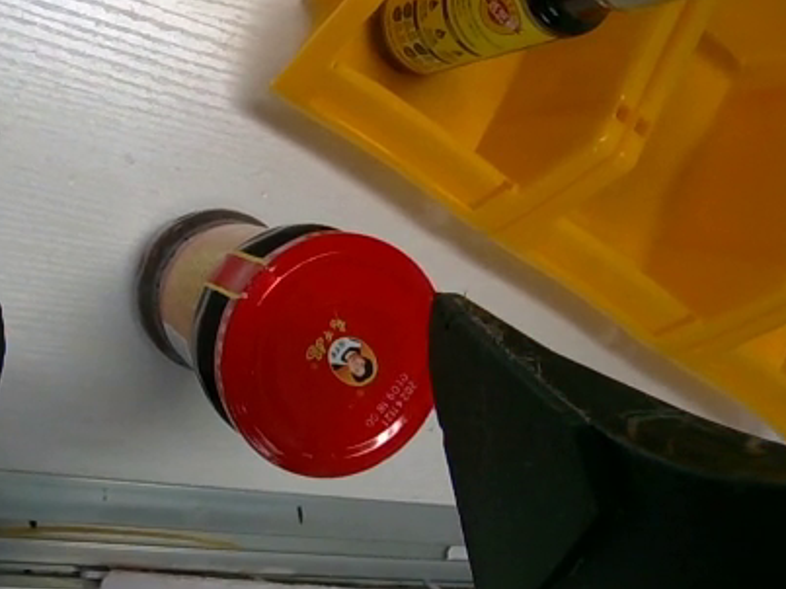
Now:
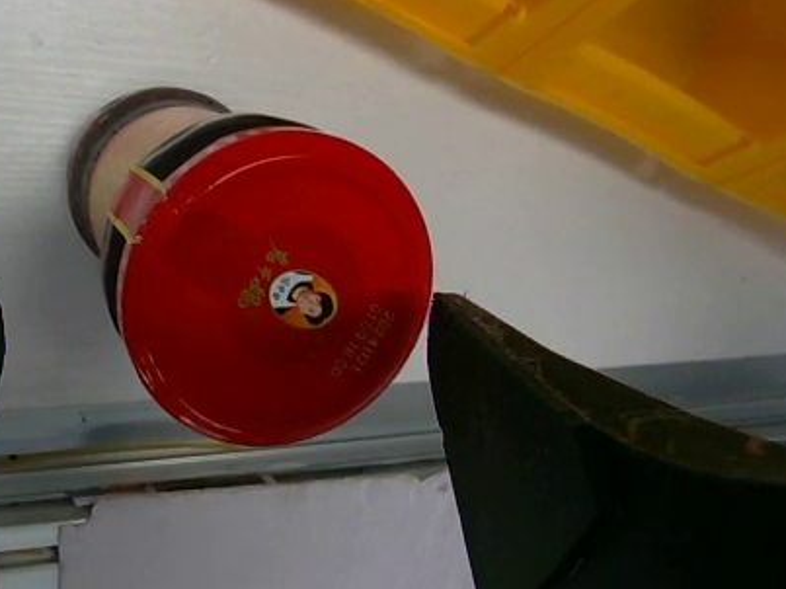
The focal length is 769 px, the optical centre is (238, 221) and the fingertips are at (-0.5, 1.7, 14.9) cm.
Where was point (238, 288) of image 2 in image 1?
[307, 344]
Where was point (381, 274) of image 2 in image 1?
[410, 351]
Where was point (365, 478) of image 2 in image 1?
out of view
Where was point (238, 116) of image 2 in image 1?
[308, 224]
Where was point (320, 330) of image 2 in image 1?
[362, 387]
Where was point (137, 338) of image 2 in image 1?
[229, 373]
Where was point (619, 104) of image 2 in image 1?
[589, 274]
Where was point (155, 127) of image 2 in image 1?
[230, 233]
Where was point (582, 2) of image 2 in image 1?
[562, 185]
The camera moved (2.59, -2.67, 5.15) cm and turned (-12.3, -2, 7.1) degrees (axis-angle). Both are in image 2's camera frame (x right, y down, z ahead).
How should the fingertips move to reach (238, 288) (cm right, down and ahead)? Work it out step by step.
Match in image 1: (307, 344)
Lens distortion: small
With the camera's turn undone = (307, 344) rotated by (12.3, 2, -7.1) degrees = (338, 167)
Parallax in y = 167 - 288 = -121 px
Pixels from centre = 167 - 221 = -54 px
Depth = (focal length * move down - pixels from centre * move ahead) / parallax = (769 * (-2.67) - (-54) * 5.15) / (-121) = (-2053.23 - (-278.1)) / (-121) = -1775.13 / (-121) = 14.7 cm
Right of the camera = (x - centre x) * depth / focal length = (238 - 238) * 14.7 / 769 = 0.0 cm
Down from the camera = (y - centre y) * depth / focal length = (288 - 221) * 14.7 / 769 = 1.3 cm
Offset = (right, down, depth) - fingertips = (0.0, 1.3, 14.7) - (-0.5, 1.7, 14.9) = (0.5, -0.4, -0.2) cm
Between the fingers? yes
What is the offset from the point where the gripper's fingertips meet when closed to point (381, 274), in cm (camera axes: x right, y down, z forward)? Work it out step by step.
Match in image 1: (410, 351)
Lens distortion: small
With the camera's turn undone = (410, 351) rotated by (12.3, 2, -7.1) degrees = (441, 162)
Parallax in y = 162 - 274 = -112 px
Pixels from centre = 162 - 221 = -59 px
Depth = (focal length * move down - pixels from centre * move ahead) / parallax = (769 * (-2.67) - (-59) * 5.15) / (-112) = (-2053.23 - (-303.85)) / (-112) = -1749.38 / (-112) = 15.6 cm
Right of the camera = (x - centre x) * depth / focal length = (381 - 238) * 15.6 / 769 = 2.9 cm
Down from the camera = (y - centre y) * depth / focal length = (274 - 221) * 15.6 / 769 = 1.1 cm
Offset = (right, down, depth) - fingertips = (2.9, 1.1, 15.6) - (-0.5, 1.7, 14.9) = (3.4, -0.6, 0.7) cm
Between the fingers? maybe
